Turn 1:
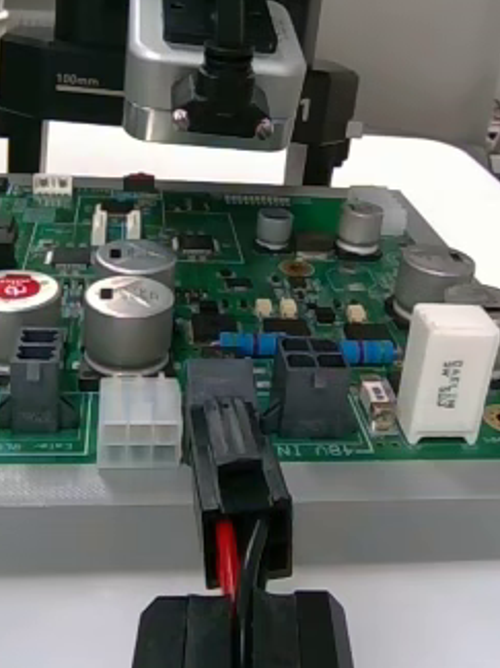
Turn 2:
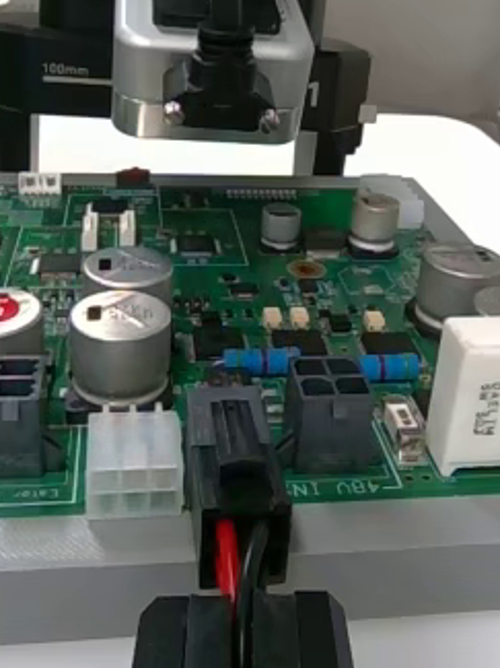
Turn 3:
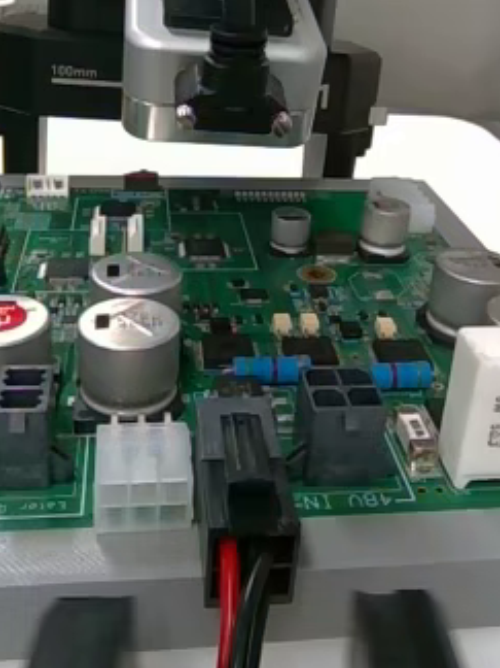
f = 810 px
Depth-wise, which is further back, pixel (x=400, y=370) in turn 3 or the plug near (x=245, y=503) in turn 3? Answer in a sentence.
The farther one is pixel (x=400, y=370) in turn 3.
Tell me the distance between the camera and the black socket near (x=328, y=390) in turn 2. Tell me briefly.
Around 5.2 inches.
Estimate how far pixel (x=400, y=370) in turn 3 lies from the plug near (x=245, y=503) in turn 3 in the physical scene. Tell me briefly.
roughly 2.2 inches
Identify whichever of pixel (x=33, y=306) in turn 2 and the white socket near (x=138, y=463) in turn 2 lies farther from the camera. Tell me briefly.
Pixel (x=33, y=306) in turn 2, by depth.
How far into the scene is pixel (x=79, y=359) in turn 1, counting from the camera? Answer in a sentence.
The camera is 6.7 inches from pixel (x=79, y=359) in turn 1.
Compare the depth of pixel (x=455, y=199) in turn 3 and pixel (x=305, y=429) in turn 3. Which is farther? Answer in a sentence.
Pixel (x=455, y=199) in turn 3 is deeper.
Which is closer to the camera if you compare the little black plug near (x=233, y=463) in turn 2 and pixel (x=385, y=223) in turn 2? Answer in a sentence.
The little black plug near (x=233, y=463) in turn 2 sits closer.
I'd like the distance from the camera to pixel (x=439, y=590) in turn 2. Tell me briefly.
About 4.9 inches.
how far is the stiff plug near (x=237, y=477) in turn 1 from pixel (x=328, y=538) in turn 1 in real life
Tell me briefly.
Somewhere around 1.1 inches.
